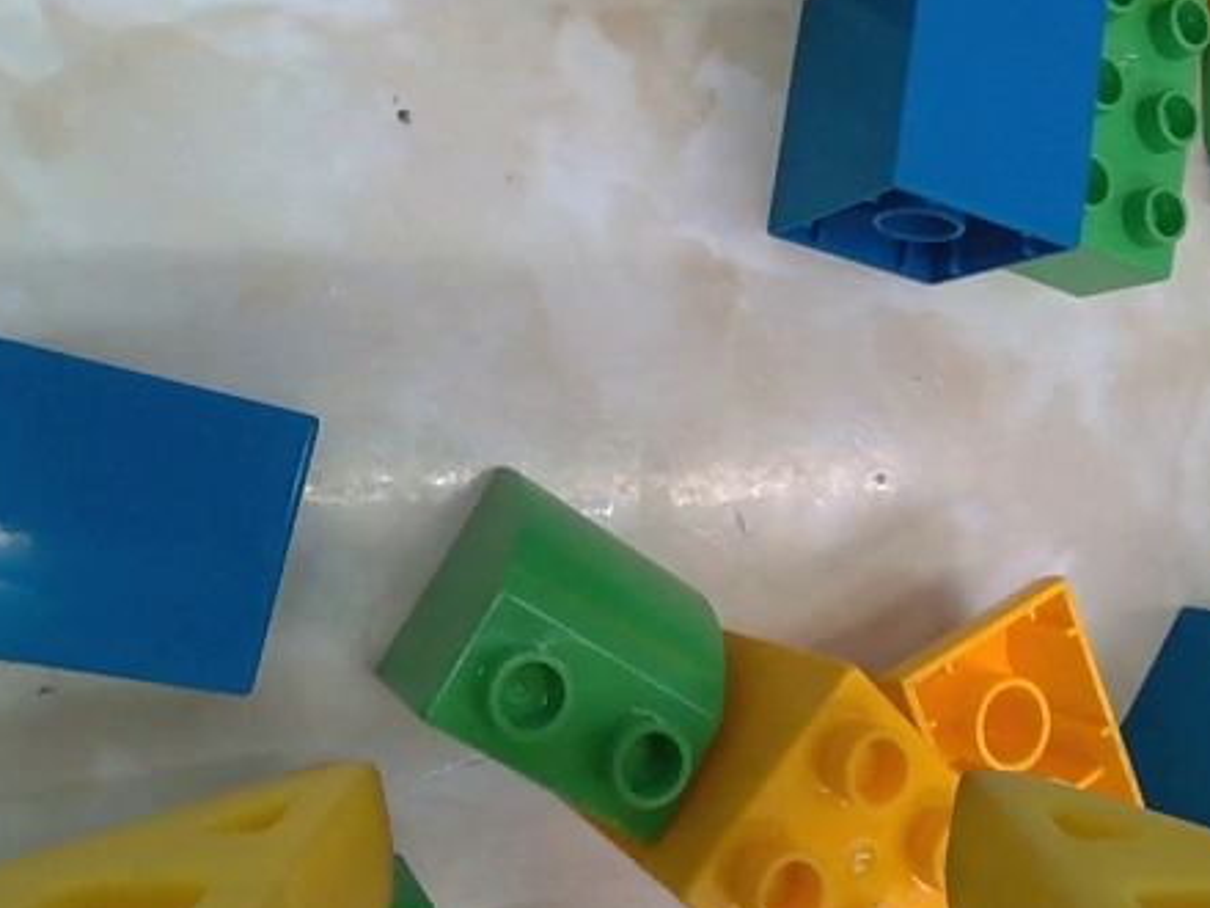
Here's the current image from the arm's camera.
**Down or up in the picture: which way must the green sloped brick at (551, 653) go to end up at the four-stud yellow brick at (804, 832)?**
down

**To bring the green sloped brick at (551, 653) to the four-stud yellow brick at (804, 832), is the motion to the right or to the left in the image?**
right

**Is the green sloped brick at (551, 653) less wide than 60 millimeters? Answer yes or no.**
yes

